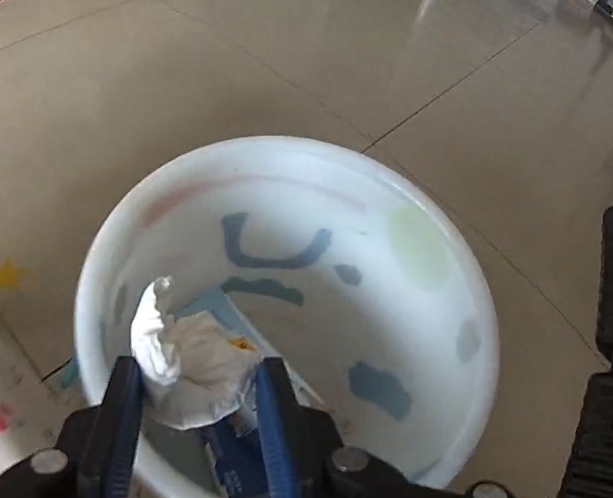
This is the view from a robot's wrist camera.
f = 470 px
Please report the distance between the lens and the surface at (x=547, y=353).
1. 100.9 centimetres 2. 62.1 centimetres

2.

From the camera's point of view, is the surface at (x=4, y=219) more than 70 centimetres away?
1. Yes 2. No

2.

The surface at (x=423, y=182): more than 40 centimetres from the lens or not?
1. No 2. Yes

2.

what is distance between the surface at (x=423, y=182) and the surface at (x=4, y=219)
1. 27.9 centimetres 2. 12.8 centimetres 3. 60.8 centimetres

3.

